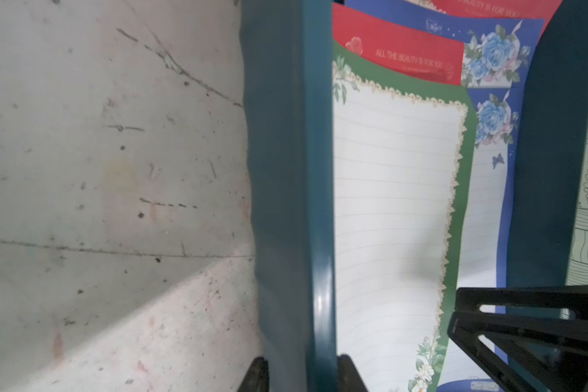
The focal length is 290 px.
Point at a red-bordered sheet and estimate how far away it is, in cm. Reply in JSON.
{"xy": [425, 55], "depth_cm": 17.8}
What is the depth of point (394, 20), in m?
0.159
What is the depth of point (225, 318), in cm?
13.4
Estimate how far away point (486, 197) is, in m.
0.226
